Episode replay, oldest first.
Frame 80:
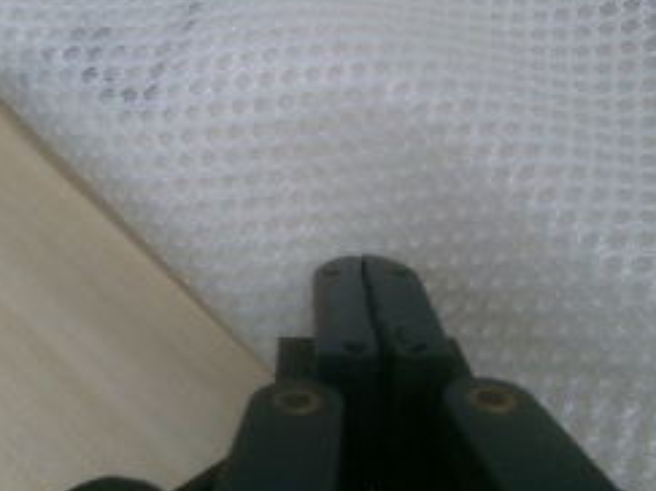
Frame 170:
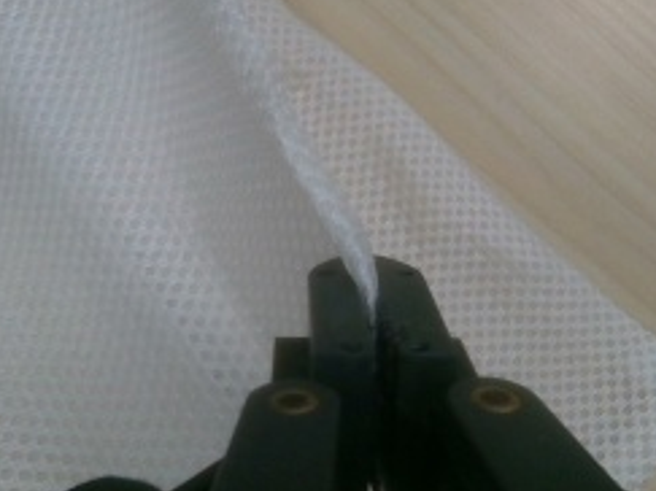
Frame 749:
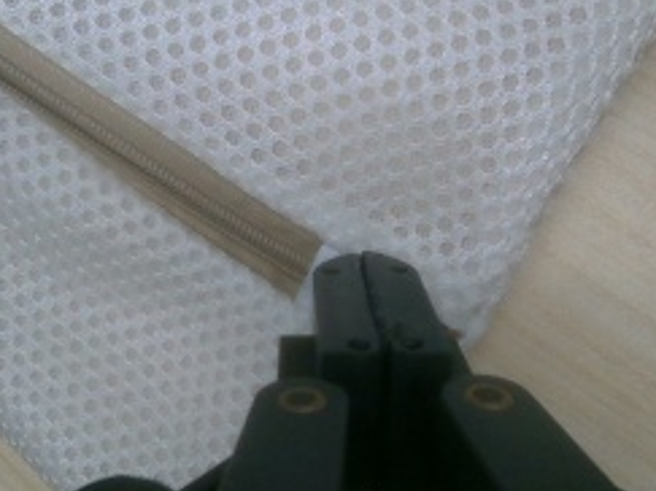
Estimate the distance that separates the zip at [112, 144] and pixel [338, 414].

8.0 centimeters

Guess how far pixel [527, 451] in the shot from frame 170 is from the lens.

6.1 centimeters

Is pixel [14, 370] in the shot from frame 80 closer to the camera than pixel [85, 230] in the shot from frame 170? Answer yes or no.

yes

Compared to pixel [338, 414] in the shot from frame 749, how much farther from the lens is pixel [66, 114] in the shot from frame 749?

5.7 centimeters

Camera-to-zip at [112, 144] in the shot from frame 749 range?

11.8 centimeters

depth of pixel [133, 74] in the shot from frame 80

13.2 centimeters

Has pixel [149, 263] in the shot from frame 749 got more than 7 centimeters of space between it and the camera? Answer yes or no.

yes

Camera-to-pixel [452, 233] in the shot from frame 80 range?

10.4 centimeters

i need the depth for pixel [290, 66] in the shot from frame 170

18.4 centimeters

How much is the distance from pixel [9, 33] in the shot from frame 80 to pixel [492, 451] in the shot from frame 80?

13.4 centimeters

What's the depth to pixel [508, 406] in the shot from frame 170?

7.0 centimeters

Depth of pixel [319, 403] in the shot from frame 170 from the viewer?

7.1 centimeters

